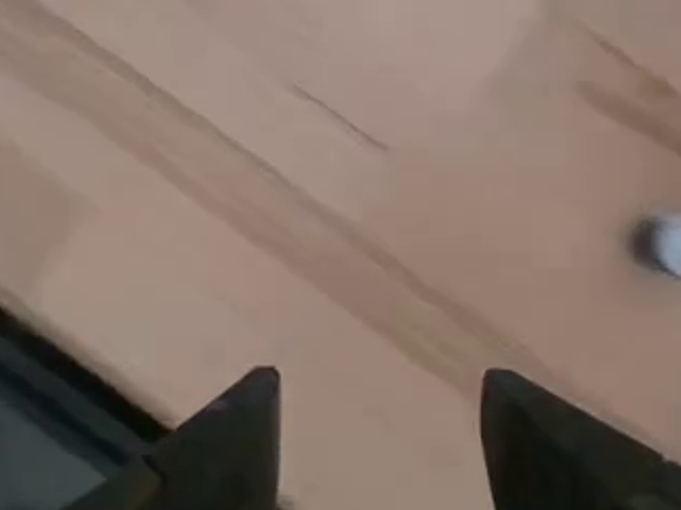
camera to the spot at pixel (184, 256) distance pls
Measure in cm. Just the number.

23.9

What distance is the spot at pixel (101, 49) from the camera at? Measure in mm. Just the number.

235

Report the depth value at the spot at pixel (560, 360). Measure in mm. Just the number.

235

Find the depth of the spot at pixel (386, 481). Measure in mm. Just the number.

241

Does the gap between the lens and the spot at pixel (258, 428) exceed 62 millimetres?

yes

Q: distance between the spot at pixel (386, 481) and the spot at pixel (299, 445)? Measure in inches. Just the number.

1.3

